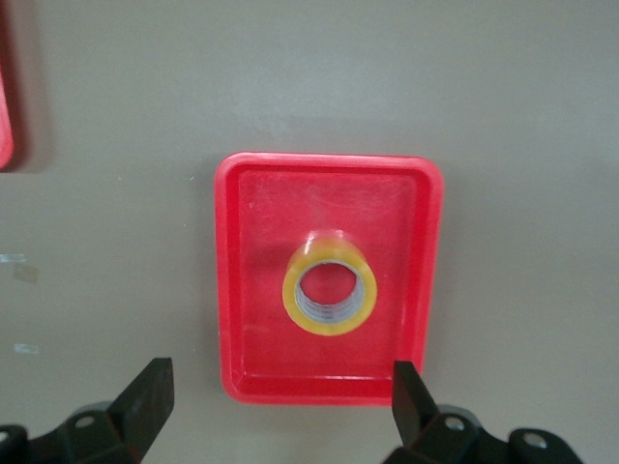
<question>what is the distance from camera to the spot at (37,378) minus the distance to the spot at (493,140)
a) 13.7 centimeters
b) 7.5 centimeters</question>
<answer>b)</answer>
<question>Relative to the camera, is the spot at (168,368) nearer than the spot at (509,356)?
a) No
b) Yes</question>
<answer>b)</answer>
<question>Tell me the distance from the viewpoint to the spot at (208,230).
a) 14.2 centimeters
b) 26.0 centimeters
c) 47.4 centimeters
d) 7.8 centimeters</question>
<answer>c)</answer>
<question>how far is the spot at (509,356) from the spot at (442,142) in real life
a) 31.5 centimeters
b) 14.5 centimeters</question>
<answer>a)</answer>
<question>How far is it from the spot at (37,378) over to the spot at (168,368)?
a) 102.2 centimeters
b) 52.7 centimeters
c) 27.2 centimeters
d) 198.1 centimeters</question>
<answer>b)</answer>
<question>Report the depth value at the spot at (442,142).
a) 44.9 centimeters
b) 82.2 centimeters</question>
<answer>a)</answer>
